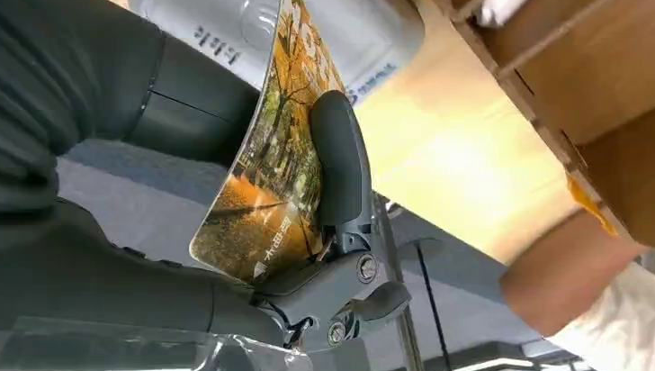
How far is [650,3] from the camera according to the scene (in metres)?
0.16

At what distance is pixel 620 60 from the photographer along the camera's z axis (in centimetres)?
17.5

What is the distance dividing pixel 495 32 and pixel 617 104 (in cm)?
8.6

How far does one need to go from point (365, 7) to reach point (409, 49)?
38 mm

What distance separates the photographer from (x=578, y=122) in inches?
7.71

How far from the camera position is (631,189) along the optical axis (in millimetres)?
178

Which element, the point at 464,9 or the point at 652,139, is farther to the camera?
the point at 652,139

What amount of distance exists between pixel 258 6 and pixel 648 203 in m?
0.20

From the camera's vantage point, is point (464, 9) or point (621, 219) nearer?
point (464, 9)

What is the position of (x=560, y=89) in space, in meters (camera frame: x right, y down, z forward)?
(0.112, -0.046, 0.188)

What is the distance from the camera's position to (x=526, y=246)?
0.51m

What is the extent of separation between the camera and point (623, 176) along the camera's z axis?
0.599 feet

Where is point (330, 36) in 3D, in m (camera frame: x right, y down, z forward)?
(0.002, -0.075, 0.197)

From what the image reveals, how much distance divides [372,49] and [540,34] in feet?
0.30

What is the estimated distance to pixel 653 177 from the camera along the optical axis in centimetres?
17.3

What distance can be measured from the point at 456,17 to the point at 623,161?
0.390 feet

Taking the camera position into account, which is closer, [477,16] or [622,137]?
[477,16]

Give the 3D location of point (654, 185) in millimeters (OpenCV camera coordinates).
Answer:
(146, 0, 171)

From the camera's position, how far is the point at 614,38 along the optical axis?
0.17m

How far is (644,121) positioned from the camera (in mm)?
185

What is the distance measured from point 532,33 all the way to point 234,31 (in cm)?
13.0
